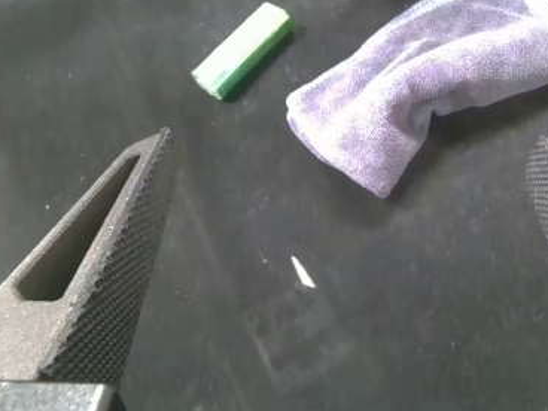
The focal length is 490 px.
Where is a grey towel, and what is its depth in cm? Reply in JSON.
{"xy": [475, 48], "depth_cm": 27.5}
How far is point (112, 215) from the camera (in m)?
0.096
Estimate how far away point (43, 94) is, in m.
0.408
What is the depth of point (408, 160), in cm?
28.4
